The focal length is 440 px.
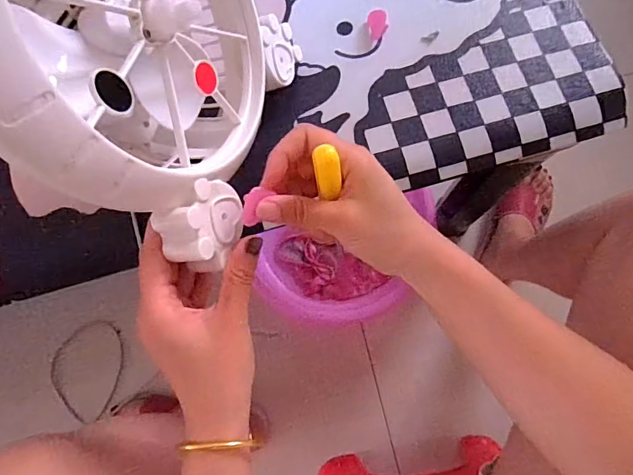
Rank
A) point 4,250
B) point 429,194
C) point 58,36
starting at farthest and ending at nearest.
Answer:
point 429,194 > point 4,250 > point 58,36

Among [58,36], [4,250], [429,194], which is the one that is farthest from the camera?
[429,194]

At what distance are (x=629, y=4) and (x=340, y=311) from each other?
104.7cm

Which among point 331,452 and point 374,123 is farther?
point 331,452

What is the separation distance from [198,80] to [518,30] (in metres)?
0.318

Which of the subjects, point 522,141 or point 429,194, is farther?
point 429,194

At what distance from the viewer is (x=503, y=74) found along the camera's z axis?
412mm

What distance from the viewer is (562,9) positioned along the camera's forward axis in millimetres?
426

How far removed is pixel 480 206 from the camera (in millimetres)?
737

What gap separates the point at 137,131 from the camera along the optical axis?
354 millimetres

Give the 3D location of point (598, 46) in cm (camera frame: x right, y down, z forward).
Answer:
(27.2, -18.4, 41.1)

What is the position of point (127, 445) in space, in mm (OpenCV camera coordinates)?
(-140, 154, 340)

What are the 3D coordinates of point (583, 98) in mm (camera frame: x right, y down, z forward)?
(250, -130, 402)

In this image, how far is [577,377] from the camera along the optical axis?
28.5 cm

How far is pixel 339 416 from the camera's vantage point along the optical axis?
77.1 centimetres

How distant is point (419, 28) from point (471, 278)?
269 millimetres

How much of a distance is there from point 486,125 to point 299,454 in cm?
60.8

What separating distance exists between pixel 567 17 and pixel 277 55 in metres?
0.294

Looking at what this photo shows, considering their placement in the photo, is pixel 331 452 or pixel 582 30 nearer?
pixel 582 30

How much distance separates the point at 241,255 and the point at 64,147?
0.122 meters

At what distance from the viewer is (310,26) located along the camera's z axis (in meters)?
0.434

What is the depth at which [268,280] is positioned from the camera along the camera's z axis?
78.6 centimetres

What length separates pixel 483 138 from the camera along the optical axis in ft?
1.311
